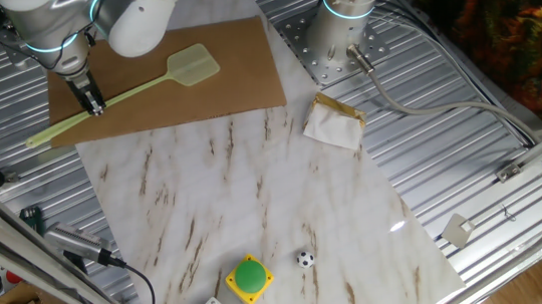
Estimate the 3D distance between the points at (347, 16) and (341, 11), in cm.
2.1
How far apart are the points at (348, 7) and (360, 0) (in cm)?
3.2
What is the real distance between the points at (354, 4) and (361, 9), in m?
0.030
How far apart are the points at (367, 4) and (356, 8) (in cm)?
2.7
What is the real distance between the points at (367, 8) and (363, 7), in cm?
2.0
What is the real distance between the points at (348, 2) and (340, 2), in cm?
1.9
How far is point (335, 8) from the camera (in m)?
1.078
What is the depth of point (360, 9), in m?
1.066
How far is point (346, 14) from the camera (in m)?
1.079
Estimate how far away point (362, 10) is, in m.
1.073
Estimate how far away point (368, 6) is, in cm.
107.3
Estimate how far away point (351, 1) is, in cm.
104.1
